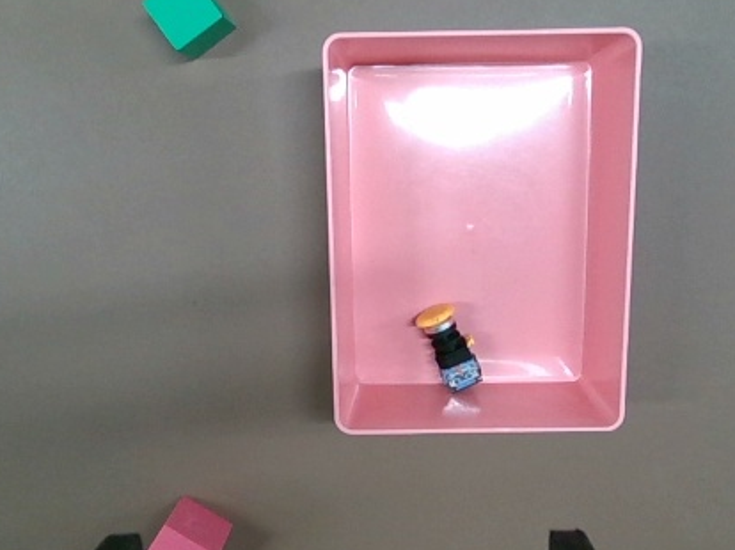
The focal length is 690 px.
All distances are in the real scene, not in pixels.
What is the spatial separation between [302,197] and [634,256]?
315 mm

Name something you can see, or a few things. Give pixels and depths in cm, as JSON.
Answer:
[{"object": "button", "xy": [446, 348], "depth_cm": 63.3}]

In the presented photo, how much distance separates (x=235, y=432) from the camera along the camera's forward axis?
690mm

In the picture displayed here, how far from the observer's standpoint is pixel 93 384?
2.260 feet

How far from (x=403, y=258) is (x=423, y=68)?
17.3 centimetres

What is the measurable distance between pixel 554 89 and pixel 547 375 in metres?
0.268

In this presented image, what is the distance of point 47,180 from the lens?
655mm

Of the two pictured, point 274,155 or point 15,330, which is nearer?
point 274,155

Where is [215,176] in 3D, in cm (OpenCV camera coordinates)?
(-14.0, -9.1, 64.5)

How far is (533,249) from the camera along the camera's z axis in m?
0.638

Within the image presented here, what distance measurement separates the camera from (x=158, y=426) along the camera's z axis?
2.275 feet

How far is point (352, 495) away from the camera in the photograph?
695 millimetres

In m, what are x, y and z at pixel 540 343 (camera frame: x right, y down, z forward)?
(0.166, 0.066, 0.654)

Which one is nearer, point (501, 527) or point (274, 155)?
point (274, 155)

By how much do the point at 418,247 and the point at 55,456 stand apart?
16.81 inches

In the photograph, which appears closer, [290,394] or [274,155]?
[274,155]

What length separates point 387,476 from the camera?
0.689 m

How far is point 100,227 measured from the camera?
0.660 metres
